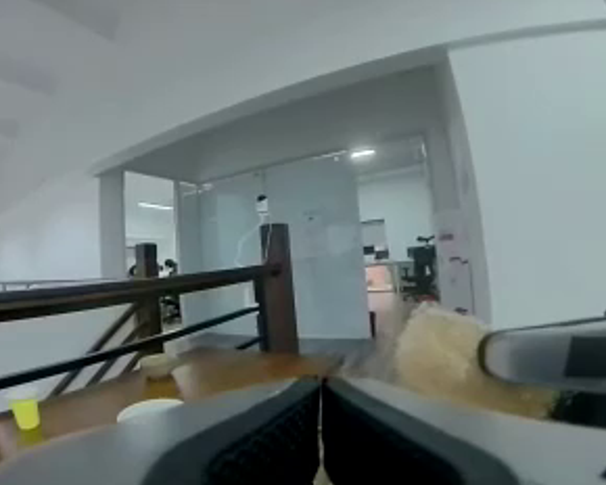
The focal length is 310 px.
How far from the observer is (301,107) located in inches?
128.90

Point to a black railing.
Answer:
(9,304)

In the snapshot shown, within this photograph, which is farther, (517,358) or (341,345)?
(341,345)

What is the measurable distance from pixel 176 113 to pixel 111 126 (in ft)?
3.248

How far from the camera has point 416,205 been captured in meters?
3.636

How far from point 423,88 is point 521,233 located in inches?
78.34

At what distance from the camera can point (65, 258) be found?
339.6cm

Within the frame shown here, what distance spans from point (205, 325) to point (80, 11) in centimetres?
349.0

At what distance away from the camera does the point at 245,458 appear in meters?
0.067

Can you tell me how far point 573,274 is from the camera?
1.305 metres

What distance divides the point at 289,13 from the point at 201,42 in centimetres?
83.6

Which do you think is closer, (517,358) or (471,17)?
(517,358)

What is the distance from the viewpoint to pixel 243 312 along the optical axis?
168.9 centimetres

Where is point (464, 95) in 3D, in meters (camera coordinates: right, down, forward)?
(0.889, -0.805, 1.501)

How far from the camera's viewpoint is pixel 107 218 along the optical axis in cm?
341.7

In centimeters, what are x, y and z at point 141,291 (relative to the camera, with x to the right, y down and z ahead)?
(-58.7, 18.3, 108.0)

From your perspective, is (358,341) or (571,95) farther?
(358,341)

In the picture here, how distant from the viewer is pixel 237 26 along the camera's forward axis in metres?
2.113
